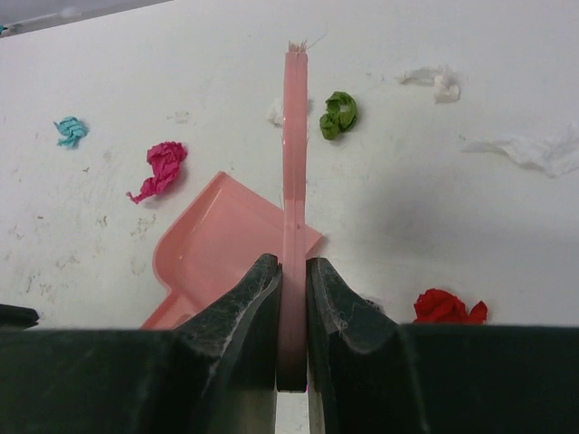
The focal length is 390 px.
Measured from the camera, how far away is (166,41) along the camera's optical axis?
1.843ft

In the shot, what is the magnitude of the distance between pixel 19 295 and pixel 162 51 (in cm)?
37.7

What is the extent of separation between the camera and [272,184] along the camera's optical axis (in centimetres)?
40.2

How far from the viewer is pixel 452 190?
1.064ft

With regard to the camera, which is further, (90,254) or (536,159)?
(90,254)

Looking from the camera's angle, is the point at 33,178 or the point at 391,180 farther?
the point at 33,178

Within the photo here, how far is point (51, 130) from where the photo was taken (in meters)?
0.607

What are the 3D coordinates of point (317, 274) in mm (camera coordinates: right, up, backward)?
(8, -17, -116)

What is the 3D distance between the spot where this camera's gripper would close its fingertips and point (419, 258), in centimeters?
19.9

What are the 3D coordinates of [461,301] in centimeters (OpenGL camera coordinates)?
(12.8, -6.3, -28.6)

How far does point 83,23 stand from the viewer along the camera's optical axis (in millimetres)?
677

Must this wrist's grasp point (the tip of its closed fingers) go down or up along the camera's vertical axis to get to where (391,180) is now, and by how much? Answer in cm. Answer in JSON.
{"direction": "up", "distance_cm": 5.1}

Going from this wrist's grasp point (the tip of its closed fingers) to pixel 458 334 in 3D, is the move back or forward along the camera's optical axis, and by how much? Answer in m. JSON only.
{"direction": "back", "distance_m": 0.117}

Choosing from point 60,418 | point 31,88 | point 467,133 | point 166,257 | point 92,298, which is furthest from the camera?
point 31,88

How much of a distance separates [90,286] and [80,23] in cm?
48.6

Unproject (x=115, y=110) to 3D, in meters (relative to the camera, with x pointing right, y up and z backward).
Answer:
(-0.244, 0.149, -0.556)

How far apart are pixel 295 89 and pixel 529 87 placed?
26.7 centimetres

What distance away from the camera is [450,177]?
328 mm

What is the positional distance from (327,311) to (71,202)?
534mm

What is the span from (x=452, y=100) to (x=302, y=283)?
29.9 cm

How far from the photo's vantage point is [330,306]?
91mm

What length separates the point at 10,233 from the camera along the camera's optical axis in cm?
56.1

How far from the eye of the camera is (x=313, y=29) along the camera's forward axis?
0.451 m

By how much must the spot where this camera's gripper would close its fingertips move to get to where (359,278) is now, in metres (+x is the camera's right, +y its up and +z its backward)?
(0.058, -0.035, -0.183)

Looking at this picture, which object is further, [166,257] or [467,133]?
[166,257]

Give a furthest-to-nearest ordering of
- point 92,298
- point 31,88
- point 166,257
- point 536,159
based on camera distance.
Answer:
1. point 31,88
2. point 92,298
3. point 166,257
4. point 536,159

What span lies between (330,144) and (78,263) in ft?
1.106
